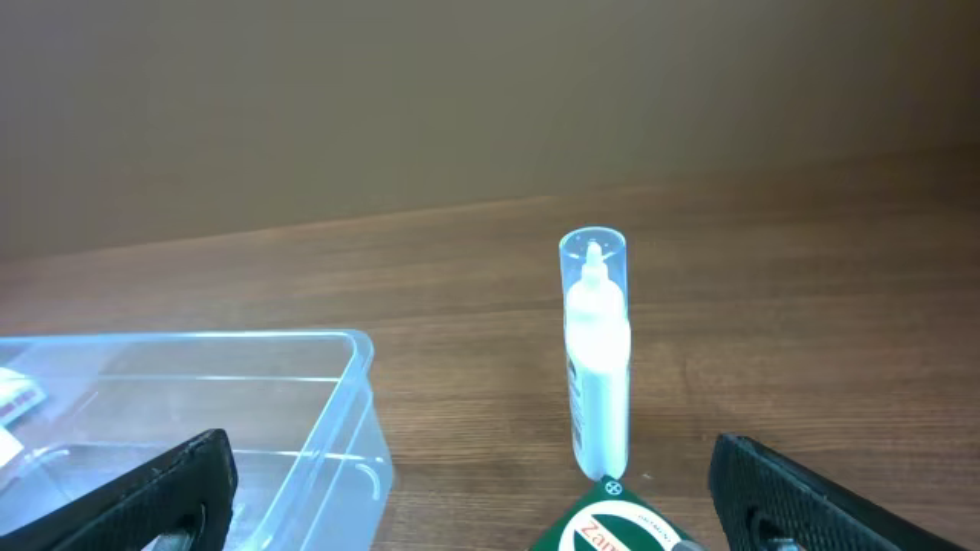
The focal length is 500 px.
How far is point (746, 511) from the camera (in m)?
0.084
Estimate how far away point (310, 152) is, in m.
0.598
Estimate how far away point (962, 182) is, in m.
0.466
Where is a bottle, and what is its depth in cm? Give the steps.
Position in the image: (593, 245)
Edge pixels: (566, 355), (630, 351)
Span in the image = √((630 - 566)² + (355 - 351)²) = 64 px
Physical span ≈ 2.9 cm
Distance from the camera = focal length · physical span / span in the image = 500 · 2.9 / 64 = 22.7 cm
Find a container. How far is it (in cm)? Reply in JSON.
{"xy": [133, 391], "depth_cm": 31.7}
